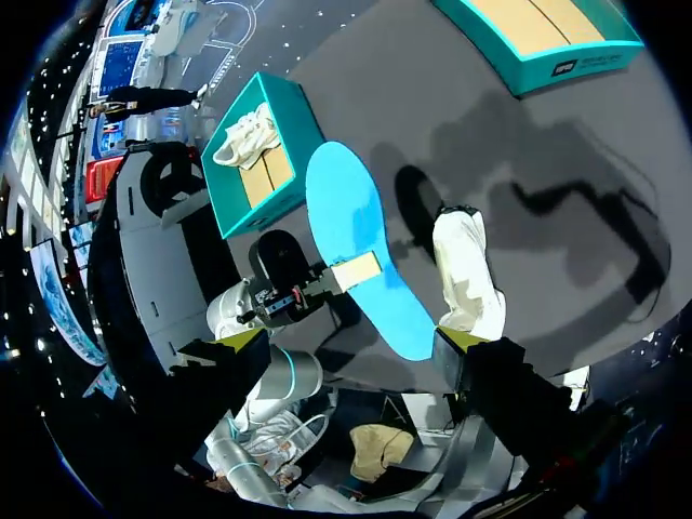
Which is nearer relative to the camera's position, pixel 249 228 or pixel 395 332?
pixel 395 332

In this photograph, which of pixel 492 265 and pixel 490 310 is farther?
pixel 492 265

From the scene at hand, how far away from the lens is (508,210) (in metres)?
0.33

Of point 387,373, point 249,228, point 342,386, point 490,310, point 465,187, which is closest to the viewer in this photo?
point 490,310

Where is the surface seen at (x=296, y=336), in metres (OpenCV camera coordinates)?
(-0.194, 0.313, 0.764)

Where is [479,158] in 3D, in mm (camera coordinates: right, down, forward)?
(227, -161, 338)

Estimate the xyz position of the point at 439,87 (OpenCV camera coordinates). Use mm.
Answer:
(167, -306, 330)

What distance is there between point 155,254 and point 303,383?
2.43 metres

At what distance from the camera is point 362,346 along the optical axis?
603 millimetres

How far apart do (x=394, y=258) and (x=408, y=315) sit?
27.7cm

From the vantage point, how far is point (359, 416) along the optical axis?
1.77m

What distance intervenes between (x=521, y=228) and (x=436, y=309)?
245 millimetres

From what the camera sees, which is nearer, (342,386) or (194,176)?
(342,386)

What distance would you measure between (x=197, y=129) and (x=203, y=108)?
0.35m

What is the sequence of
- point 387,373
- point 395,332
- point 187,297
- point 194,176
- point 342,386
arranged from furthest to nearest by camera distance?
point 194,176, point 187,297, point 342,386, point 387,373, point 395,332

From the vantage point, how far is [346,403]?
1.81 meters

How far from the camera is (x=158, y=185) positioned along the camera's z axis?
6.202 feet

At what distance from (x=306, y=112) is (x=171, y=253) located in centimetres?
238.6

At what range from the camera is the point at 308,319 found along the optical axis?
69.8 centimetres

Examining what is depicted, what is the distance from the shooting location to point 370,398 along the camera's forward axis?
1699 millimetres

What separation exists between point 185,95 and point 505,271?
12.567 ft

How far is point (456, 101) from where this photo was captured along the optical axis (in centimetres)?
32.4

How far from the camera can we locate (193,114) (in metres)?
2.58
